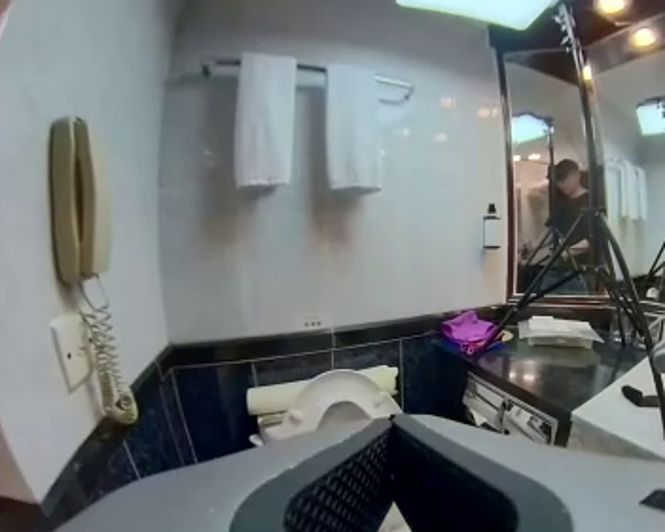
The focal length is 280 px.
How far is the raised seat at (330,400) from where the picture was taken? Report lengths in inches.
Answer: 24.9 in
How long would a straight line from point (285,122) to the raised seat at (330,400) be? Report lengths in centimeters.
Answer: 68.2 cm
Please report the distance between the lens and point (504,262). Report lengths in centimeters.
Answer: 96.8 cm
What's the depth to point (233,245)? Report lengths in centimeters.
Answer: 76.4 cm
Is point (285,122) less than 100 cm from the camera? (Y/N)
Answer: Y
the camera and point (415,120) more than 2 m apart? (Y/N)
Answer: N
